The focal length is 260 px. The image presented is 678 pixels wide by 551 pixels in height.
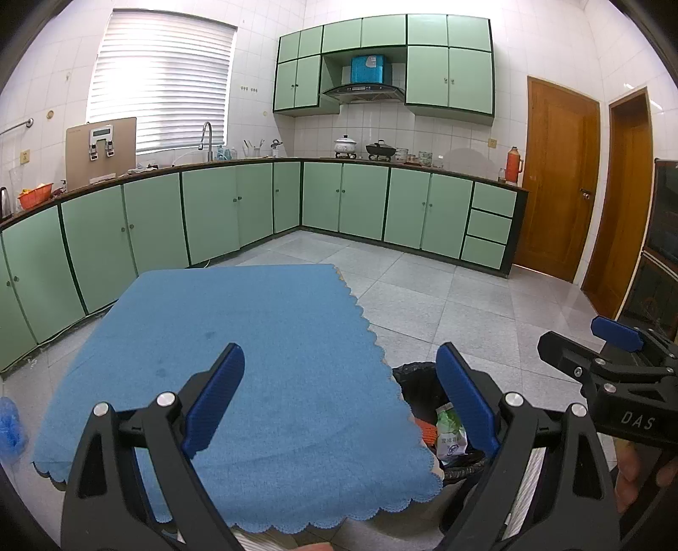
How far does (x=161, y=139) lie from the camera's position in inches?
60.79

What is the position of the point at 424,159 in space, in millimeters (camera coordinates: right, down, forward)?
(716, -1036, 2028)

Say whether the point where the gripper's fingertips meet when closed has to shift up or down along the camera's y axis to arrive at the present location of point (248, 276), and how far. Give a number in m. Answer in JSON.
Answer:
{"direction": "up", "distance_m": 0.038}

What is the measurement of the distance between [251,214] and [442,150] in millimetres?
1959

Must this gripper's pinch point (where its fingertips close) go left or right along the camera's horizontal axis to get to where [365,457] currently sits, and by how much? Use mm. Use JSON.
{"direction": "right", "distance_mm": 26}

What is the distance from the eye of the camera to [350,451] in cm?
23.7

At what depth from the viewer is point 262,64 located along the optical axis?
2.102 m

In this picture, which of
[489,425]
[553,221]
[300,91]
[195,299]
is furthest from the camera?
[300,91]

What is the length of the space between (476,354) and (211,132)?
8.305ft

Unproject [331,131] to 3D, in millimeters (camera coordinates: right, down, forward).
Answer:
(-126, -1753, 2754)

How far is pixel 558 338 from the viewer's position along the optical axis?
106 mm

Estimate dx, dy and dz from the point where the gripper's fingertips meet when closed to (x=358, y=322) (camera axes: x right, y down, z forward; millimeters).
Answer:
(28, 41, 317)

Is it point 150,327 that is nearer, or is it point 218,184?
point 150,327

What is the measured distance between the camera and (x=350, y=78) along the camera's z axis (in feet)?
7.061

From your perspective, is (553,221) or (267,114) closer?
(553,221)

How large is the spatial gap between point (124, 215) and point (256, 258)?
1.109 m

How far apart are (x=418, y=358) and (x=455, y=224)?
1.364m

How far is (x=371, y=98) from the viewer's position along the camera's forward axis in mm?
2285

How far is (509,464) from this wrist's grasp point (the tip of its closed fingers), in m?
0.098

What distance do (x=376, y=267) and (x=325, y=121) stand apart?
2021 millimetres

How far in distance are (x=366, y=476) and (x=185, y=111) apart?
2.607m

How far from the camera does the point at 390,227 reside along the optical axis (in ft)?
7.588

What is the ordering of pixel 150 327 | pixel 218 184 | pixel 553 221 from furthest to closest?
1. pixel 553 221
2. pixel 218 184
3. pixel 150 327

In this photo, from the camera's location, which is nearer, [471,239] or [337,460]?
[337,460]

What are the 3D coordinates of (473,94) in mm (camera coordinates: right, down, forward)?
(1111, -1554, 1587)

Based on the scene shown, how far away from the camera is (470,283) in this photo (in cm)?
181.8

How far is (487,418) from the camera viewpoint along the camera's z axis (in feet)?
0.219
